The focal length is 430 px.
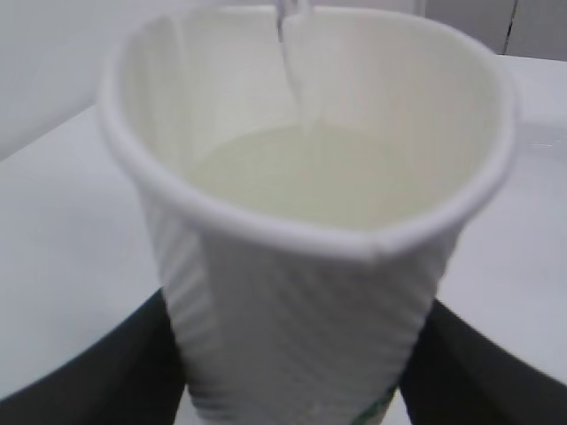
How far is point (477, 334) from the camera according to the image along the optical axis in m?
0.09

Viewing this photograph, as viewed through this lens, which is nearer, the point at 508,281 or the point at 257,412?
the point at 257,412

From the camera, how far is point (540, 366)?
0.759 ft

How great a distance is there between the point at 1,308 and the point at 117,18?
390 mm

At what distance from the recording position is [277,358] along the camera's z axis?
76 mm

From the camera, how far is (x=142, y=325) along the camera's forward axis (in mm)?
93

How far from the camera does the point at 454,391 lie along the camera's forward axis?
0.264 ft

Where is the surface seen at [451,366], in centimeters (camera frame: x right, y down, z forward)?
(3.1, 3.1, 8.2)

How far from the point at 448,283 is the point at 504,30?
2.576 ft

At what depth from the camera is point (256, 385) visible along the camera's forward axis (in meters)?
0.08

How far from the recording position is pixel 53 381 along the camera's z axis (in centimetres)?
7.3

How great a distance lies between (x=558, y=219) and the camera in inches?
12.36

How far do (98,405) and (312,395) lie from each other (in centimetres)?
3.8

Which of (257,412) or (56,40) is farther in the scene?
(56,40)

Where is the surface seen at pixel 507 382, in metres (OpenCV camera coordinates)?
(0.036, 0.030, 0.072)

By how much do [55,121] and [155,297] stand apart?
0.49m

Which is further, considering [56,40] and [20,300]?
[56,40]
